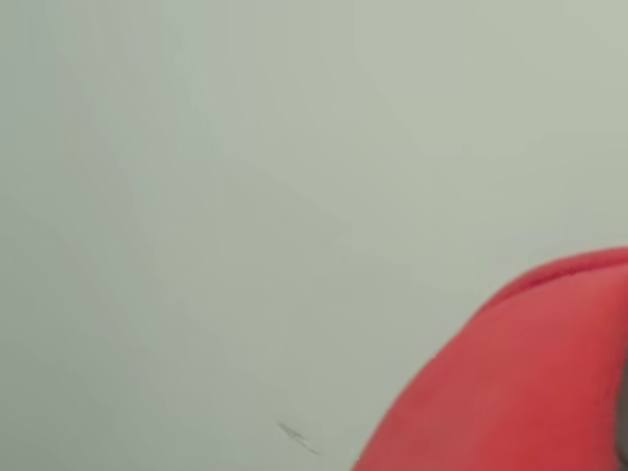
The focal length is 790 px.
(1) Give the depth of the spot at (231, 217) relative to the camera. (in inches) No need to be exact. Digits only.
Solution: 34
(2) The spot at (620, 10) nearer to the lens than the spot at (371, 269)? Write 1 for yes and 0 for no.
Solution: 1
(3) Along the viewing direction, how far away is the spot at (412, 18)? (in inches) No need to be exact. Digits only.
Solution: 28
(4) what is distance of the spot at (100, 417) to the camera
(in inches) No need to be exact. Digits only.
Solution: 40
